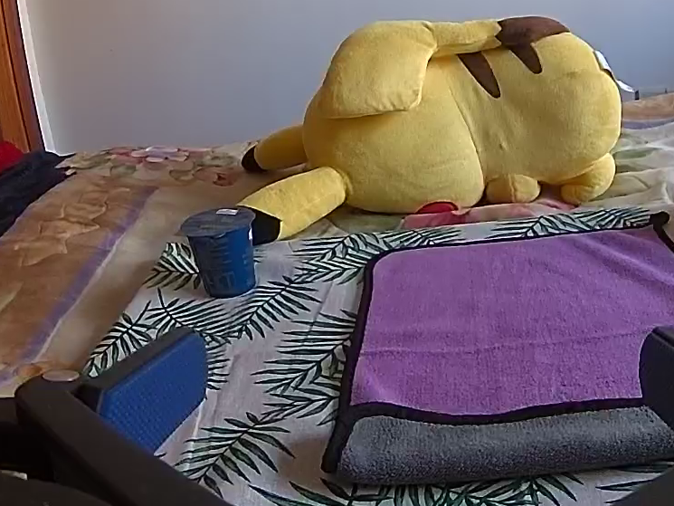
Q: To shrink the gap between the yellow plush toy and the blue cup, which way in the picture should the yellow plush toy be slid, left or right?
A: Left
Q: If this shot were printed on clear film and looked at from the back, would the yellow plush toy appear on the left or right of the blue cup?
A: Left
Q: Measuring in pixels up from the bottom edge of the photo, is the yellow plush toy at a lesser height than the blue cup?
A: No
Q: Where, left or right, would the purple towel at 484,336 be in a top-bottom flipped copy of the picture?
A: Right
